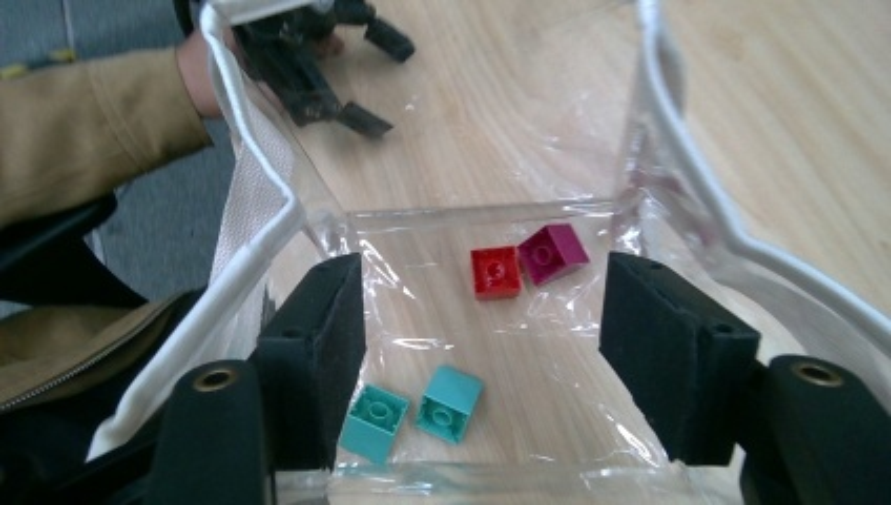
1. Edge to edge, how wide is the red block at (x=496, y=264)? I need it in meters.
roughly 0.030 meters
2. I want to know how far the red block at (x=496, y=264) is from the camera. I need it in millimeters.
roughly 315 millimeters
